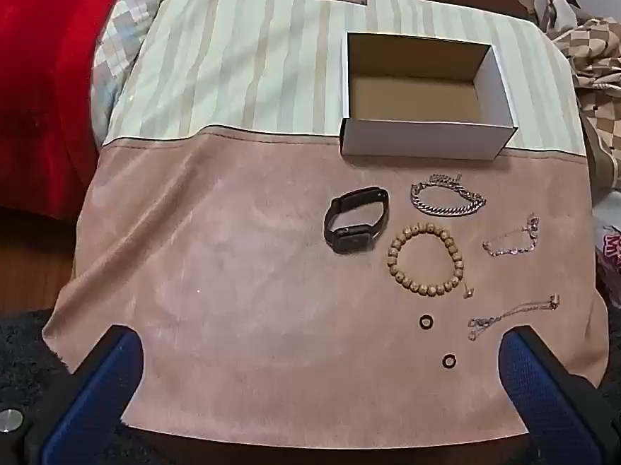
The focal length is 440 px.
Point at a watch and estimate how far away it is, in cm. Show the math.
Location: (356, 237)
Endpoints: (356, 191), (356, 251)
Apparent size = 251 − 191 = 60 px
True size ≈ 6.1 cm
Depth = focal length × true size / apparent size = 440 × 6.1 / 60 = 44.7 cm
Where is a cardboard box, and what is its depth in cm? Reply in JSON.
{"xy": [414, 97], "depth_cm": 49.8}
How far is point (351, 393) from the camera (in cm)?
36.6
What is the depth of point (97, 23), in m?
0.482
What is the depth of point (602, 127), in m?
0.795
